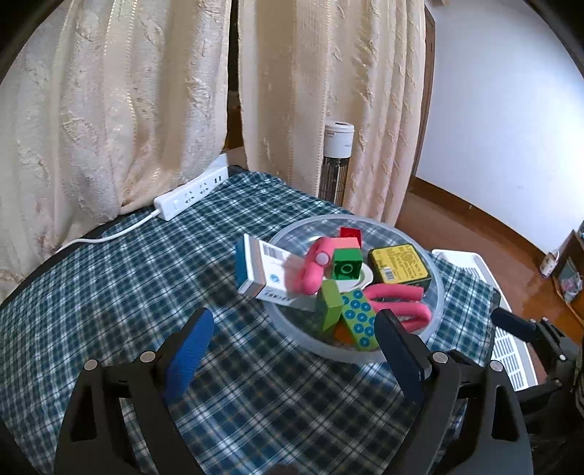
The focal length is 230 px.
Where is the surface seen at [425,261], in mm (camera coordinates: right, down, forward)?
(178, 19, 264)

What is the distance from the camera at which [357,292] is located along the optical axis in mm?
210

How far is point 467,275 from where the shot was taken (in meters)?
0.277

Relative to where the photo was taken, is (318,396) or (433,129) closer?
(318,396)

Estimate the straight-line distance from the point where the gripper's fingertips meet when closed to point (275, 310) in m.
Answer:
0.080

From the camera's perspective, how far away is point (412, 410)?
14.8 cm

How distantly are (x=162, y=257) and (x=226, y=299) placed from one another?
0.140m

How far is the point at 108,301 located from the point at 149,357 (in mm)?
261

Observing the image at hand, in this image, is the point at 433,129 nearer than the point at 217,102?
No

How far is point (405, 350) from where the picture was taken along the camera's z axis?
76 mm

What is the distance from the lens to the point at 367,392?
0.169 metres

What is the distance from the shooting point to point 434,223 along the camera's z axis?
5.857 ft

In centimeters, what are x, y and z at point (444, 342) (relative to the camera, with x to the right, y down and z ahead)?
(17.6, 11.0, 20.1)

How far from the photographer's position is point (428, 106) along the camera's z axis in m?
1.699

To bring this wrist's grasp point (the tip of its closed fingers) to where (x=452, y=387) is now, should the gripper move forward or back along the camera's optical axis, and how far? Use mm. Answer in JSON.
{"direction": "back", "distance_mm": 80}

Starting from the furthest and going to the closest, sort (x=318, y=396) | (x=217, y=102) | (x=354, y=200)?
(x=354, y=200) > (x=217, y=102) > (x=318, y=396)

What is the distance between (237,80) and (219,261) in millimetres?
453

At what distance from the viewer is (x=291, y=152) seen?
55.9 cm

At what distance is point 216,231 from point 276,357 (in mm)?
232

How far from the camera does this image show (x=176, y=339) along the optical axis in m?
0.082

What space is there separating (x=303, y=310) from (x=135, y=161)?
438mm

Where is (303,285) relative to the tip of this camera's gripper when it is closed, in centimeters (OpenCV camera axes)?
(0.9, -0.2, 6.1)

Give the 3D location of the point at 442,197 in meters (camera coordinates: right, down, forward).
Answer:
(1.700, -0.565, 2.104)

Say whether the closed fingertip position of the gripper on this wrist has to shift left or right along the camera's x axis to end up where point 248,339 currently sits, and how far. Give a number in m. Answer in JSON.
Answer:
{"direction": "left", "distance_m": 0.046}

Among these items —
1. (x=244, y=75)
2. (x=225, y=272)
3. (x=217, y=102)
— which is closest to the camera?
(x=225, y=272)

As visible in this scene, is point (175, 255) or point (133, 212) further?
point (133, 212)

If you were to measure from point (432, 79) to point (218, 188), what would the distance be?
2.494 m
